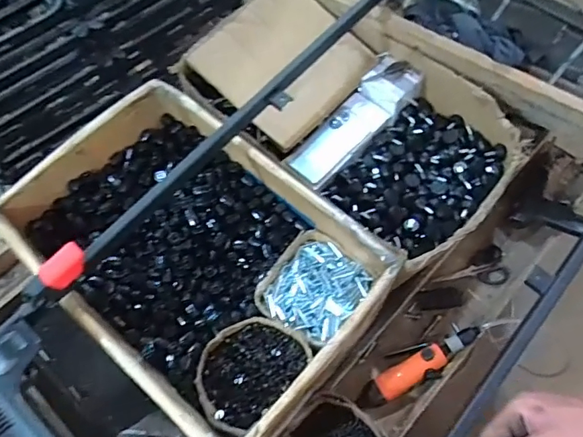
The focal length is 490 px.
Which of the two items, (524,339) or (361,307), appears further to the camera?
(361,307)

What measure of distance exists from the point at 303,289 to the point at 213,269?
152 millimetres

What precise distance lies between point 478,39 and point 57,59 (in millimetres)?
1149

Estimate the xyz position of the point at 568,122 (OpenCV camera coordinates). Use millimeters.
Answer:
(479, -165, 838)

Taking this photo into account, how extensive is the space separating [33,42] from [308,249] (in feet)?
3.373

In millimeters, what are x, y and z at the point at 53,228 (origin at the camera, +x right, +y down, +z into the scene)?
(-385, 17, 785)

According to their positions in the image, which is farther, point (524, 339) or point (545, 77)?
point (545, 77)

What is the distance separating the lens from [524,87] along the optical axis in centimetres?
82.4

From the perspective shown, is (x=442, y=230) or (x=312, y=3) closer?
(x=442, y=230)

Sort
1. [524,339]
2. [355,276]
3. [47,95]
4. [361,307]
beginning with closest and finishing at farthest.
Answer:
[524,339] < [361,307] < [355,276] < [47,95]

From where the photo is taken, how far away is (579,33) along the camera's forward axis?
81.5cm

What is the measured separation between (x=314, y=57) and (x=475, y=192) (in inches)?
14.10

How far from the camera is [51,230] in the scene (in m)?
0.783

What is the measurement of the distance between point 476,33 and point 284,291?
0.547 meters

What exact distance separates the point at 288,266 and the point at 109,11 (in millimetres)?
1015

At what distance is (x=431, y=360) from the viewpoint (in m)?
0.762

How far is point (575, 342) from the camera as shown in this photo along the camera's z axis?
4.576 ft

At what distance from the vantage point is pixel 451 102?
894 millimetres

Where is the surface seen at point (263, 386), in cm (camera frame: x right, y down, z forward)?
(-4.0, 24.5, 70.7)

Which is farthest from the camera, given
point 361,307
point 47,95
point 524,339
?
point 47,95

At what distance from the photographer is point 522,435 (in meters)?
0.444

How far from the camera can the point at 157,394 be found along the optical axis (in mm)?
604

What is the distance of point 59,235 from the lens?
78.7cm
